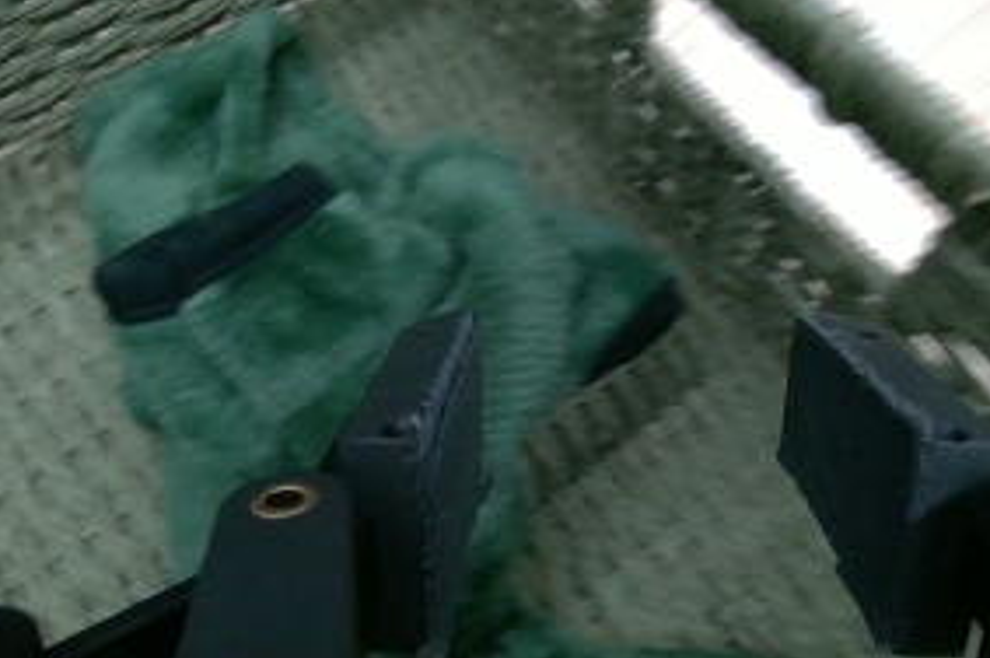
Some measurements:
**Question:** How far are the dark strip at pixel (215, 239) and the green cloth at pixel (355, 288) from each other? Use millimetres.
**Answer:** Close to 30 millimetres.

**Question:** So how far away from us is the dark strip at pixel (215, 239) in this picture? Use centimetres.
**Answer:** Estimated at 15.8 centimetres.

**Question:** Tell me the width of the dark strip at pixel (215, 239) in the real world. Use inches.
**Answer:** Close to 0.5 inches.

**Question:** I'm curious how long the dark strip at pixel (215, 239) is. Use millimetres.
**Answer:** About 53 millimetres.

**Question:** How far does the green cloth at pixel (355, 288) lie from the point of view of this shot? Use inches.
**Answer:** The depth is 6.5 inches.

